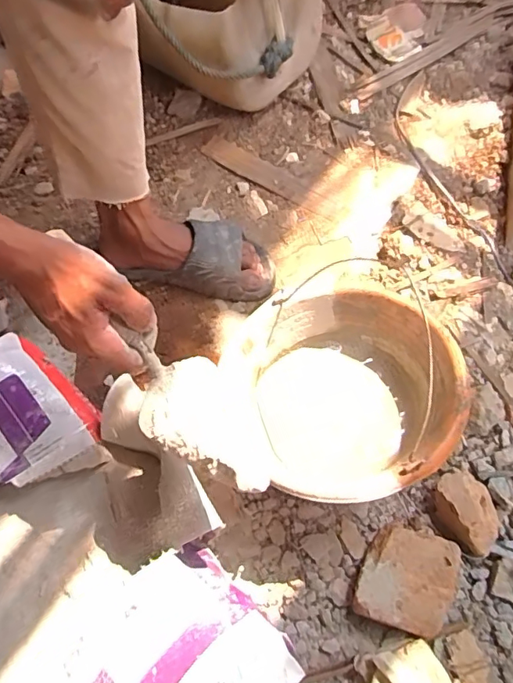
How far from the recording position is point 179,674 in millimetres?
421

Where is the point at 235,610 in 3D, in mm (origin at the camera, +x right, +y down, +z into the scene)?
(-19, 248, 467)

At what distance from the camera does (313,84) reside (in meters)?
0.979

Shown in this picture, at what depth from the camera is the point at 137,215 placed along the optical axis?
0.687 meters

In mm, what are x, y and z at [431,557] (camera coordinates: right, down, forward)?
(193, 239, 560)

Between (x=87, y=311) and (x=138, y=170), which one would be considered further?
(x=138, y=170)

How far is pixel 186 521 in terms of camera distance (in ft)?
1.654

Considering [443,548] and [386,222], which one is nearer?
[443,548]

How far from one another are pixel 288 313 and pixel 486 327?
1.146 ft

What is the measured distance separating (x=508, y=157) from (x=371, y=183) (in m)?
0.258

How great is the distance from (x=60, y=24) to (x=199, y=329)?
0.401 meters

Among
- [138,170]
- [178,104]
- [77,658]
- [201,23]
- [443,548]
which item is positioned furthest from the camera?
[178,104]

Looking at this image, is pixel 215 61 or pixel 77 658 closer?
pixel 77 658

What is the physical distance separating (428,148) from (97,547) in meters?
0.843

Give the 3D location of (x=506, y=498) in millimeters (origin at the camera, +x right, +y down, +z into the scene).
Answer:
(306, 193, 620)

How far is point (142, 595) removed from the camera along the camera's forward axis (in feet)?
1.543

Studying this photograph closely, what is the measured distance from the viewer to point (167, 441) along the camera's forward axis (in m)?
0.416

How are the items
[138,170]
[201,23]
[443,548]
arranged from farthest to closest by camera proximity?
[201,23]
[138,170]
[443,548]

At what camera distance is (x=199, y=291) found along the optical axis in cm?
76.8

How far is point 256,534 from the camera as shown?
23.93 inches

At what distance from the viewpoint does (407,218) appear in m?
0.853

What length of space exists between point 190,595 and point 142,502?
14.5 cm

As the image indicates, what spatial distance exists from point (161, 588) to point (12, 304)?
18.85 inches
